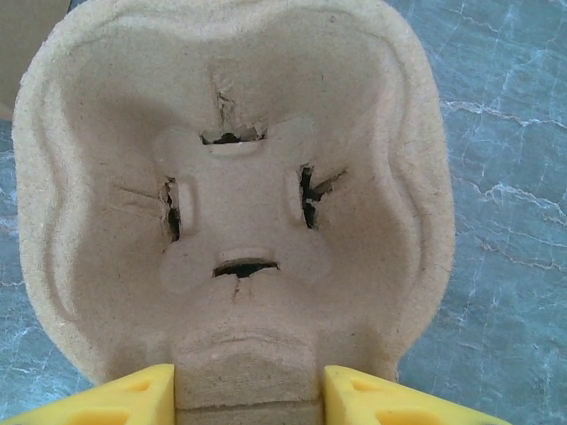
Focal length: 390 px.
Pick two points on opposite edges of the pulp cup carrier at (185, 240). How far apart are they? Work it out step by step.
Physical size ≈ 10.2 cm
Edges: (20, 240), (453, 240)
Apparent size = 453 − 20 = 433 px
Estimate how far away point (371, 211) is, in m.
0.100
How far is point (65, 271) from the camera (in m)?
0.095
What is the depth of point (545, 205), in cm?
19.5
